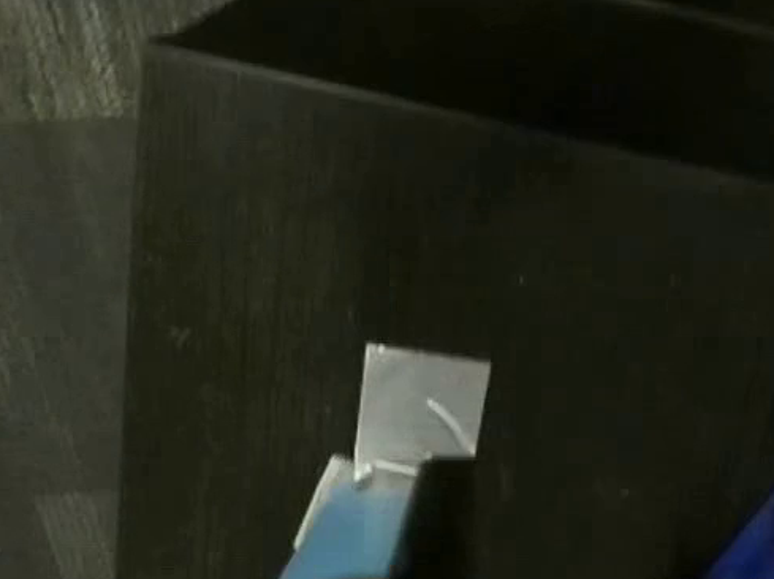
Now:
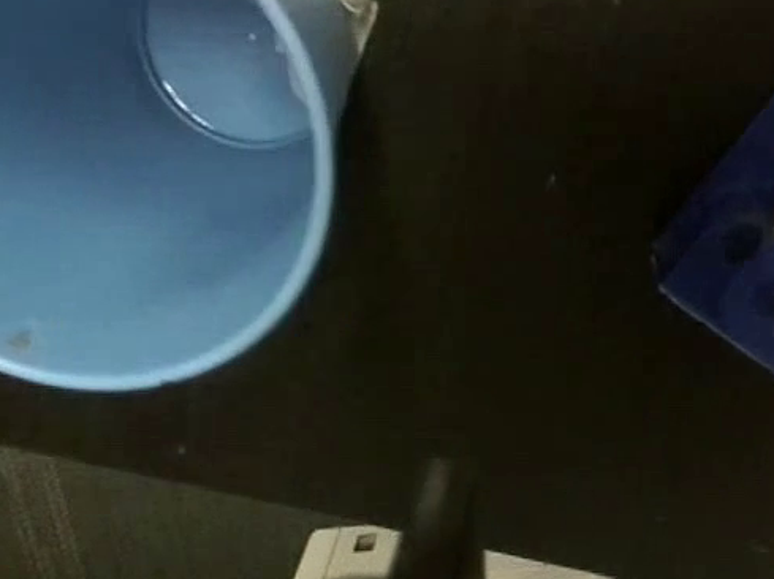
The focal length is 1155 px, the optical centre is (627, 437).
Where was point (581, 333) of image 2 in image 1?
out of view
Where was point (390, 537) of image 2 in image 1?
out of view
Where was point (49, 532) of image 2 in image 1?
out of view
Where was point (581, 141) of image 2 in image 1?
[606, 566]
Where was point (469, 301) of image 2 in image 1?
out of view
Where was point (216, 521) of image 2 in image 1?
out of view
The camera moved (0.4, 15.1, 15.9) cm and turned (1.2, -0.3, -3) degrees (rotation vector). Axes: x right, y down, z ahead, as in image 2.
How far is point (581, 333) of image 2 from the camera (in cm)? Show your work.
Same point in image 1: out of view, so can't triangulate
Depth by eye ≈ 36.1 cm
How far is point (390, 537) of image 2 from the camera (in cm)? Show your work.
Same point in image 1: out of view, so can't triangulate
Depth by eye ≈ 147.9 cm
